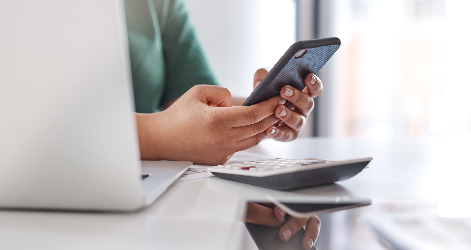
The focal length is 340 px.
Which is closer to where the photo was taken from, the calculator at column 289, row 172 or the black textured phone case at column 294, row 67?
the calculator
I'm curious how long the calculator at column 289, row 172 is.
154 mm
